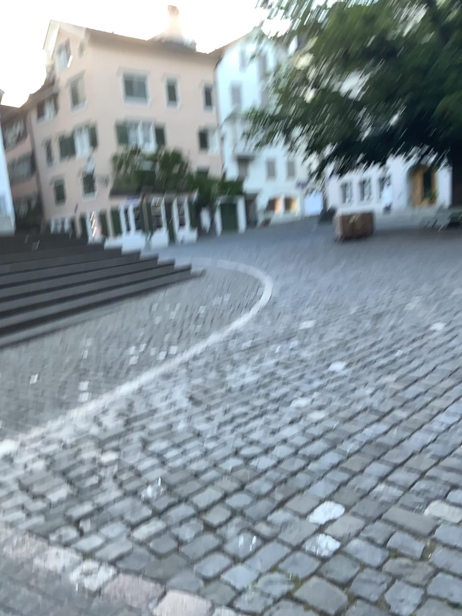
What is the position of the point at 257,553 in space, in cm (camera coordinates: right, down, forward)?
(11, 101, 205)

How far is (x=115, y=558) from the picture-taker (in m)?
2.07

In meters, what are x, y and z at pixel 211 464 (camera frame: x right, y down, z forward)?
(-0.10, 0.90, 2.81)

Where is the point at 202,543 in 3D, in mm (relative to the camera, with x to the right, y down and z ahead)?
(-118, 1025, 2158)

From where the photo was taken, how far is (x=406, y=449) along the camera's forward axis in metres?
2.73

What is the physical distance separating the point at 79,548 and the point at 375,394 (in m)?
2.18

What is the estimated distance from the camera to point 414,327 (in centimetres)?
482

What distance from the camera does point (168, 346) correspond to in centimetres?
489

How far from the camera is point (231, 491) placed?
2525mm

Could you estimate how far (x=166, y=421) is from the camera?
11.4ft

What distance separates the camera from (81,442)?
3.26 metres

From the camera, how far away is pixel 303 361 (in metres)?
4.37

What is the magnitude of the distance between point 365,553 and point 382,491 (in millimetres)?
470

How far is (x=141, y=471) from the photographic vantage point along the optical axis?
9.23 feet

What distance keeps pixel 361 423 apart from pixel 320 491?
2.57ft

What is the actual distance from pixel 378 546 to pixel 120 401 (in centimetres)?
231

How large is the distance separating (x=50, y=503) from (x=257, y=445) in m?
1.15

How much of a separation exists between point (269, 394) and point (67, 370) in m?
1.91
